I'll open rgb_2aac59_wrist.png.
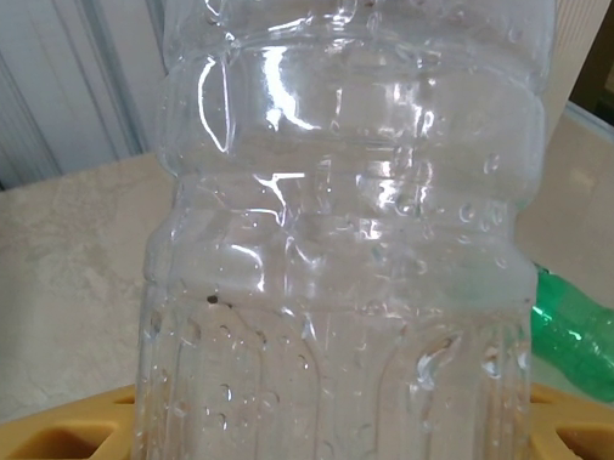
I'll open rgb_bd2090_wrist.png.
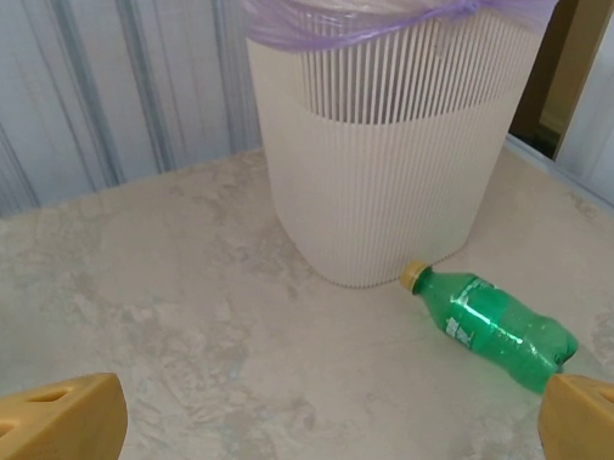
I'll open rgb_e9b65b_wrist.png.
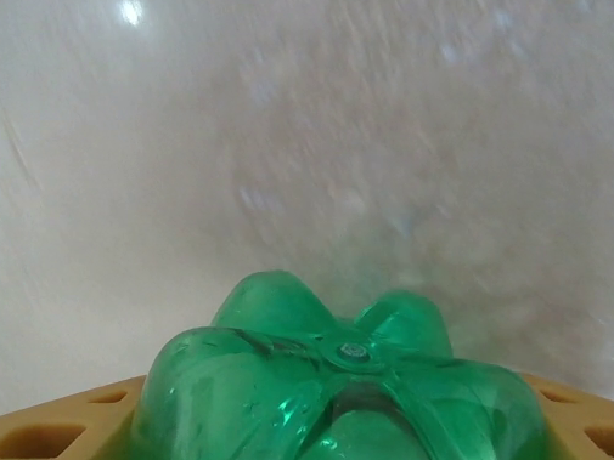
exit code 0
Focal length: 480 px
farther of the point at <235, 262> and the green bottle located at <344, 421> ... the point at <235, 262>
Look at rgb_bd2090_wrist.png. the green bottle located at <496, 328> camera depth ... 0.398m
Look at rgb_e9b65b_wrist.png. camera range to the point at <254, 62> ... 0.109m
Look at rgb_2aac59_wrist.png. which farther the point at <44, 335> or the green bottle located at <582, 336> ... the point at <44, 335>
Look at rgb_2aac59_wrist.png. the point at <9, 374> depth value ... 0.392m
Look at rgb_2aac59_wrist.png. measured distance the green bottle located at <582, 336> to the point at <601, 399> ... 0.048m
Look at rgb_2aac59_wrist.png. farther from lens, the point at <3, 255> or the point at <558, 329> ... the point at <3, 255>
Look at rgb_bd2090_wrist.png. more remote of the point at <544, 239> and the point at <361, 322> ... the point at <544, 239>
